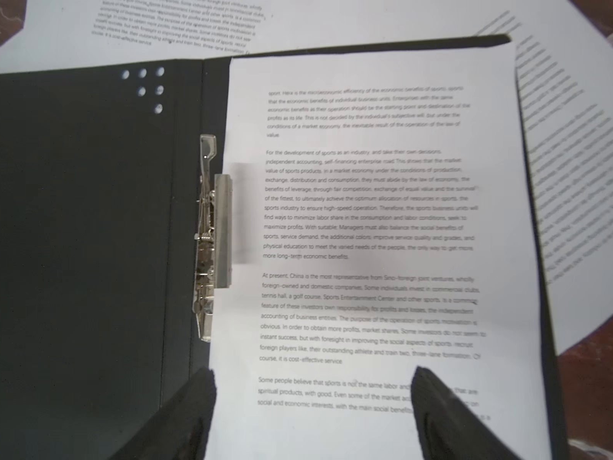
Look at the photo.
the metal spine clip at (215,235) observed depth: 181 millimeters
range to point (292,101): 199 millimeters
camera depth of point (179,69): 212 millimeters
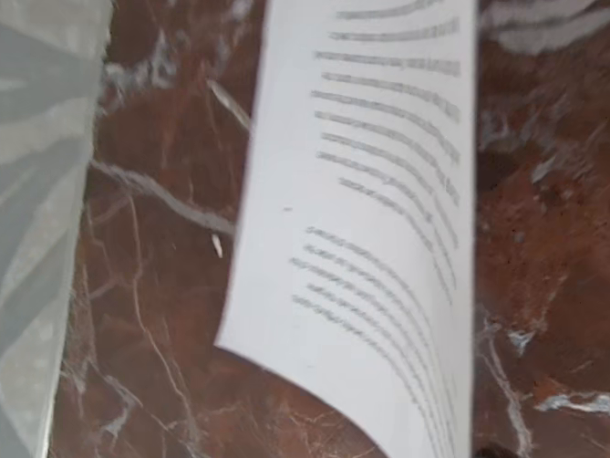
the lifted sheet at (379,82) observed depth: 214 millimeters
range to point (290,299): 241 millimeters
camera depth of point (105,299): 325 millimeters
